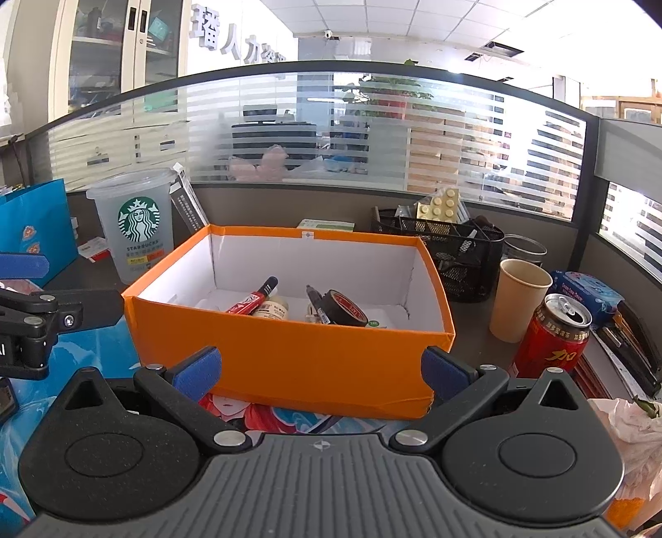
[request] What distance is the spot at pixel (348, 33) from the camera at? In centimetres, please.
[reply] Its depth is about 370.9 centimetres.
[request] Give me the range from the camera to the spot at pixel (94, 286). In centimetres, please.
[reply] 45.6 centimetres, roughly.
[request] Say whether the spot at pixel (388, 232) is located less than 60 centimetres from the camera that shot this.
[reply] yes
[request] What's farther from the viewpoint: the spot at pixel (451, 129) or the spot at pixel (216, 121)?
[reply] The spot at pixel (216, 121) is further.
[request] Estimate the distance between the camera and the spot at pixel (100, 66). In centimetres, please.
[reply] Estimated at 72.0 centimetres.
[request] Could you estimate how far the spot at pixel (514, 246) is from the camera? In centimetres, please.
[reply] It's about 46.5 centimetres away.
